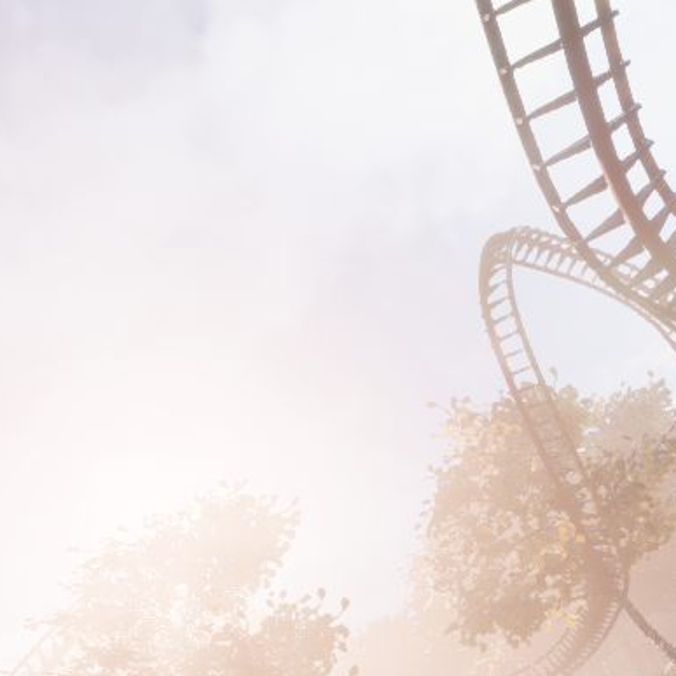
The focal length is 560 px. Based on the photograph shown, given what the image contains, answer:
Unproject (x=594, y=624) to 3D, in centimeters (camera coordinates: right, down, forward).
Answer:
(1605, 1797, 3166)

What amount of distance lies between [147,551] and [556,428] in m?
22.7

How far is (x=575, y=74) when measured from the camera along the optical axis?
10093mm

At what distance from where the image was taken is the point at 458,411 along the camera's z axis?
37193 millimetres

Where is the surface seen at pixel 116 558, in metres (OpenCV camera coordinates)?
(-8.34, 8.56, 21.91)

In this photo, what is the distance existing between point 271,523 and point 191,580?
4.24 meters

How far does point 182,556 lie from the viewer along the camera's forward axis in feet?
69.9

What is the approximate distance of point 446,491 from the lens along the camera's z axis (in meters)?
34.5

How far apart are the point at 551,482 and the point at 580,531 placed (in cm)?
278

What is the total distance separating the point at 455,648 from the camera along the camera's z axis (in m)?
57.3

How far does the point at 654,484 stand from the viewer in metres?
30.2

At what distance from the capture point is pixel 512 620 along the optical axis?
2957 cm

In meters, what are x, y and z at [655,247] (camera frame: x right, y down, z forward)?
(6.83, -1.90, 11.42)

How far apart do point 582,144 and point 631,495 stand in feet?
77.6

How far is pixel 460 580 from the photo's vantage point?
3373 centimetres

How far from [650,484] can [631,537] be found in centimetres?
567

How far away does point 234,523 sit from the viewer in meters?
23.0
